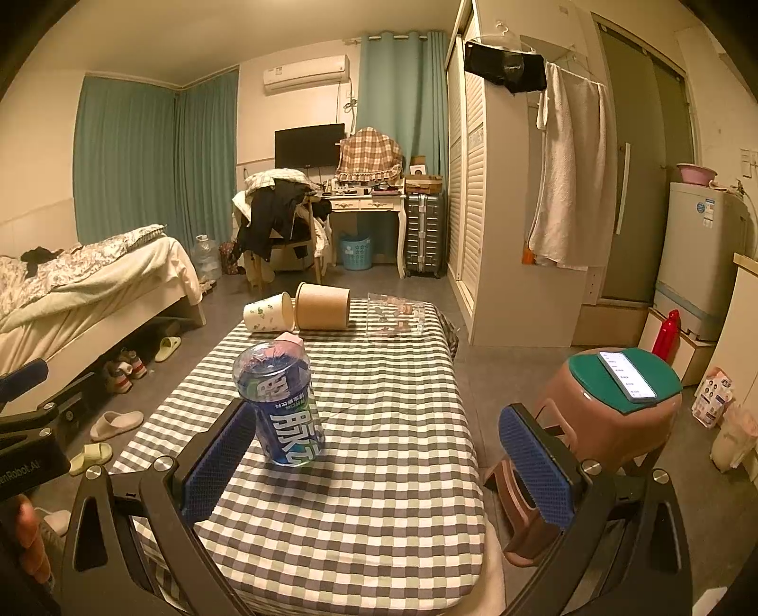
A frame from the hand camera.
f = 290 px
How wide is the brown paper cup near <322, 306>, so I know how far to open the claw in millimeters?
92 mm
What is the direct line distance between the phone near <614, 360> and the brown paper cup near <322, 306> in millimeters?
588 mm
